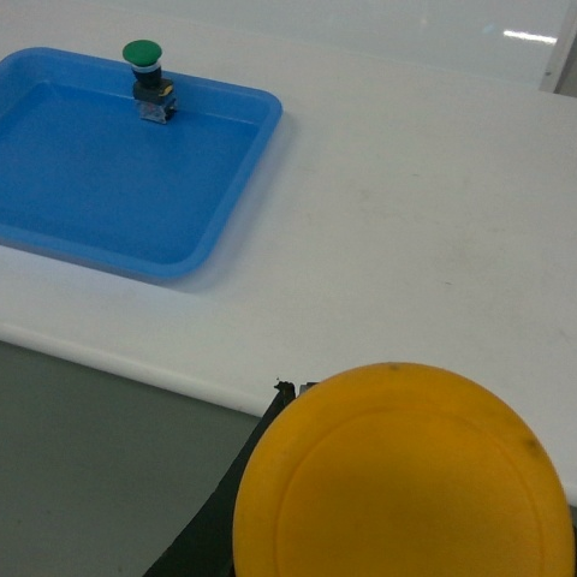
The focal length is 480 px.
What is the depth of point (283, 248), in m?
0.44
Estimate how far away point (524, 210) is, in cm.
48.0
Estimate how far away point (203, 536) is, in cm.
6.8
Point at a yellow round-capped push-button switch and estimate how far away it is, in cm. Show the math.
Location: (404, 482)
Opposite edges: (245, 470), (554, 470)
Span in the image = 554 - 245 = 309 px
Physical span ~ 4.3 cm
Depth = focal length * physical span / span in the image = 480 * 4.3 / 309 = 6.7 cm
